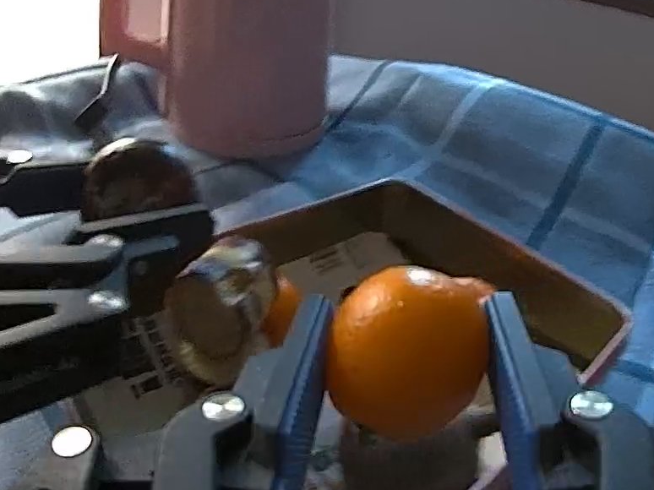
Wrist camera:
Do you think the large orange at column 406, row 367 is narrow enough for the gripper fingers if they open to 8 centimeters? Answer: yes
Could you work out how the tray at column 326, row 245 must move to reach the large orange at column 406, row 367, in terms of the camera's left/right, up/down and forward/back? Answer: right by 4.1 centimeters, down by 0.1 centimeters, back by 17.3 centimeters
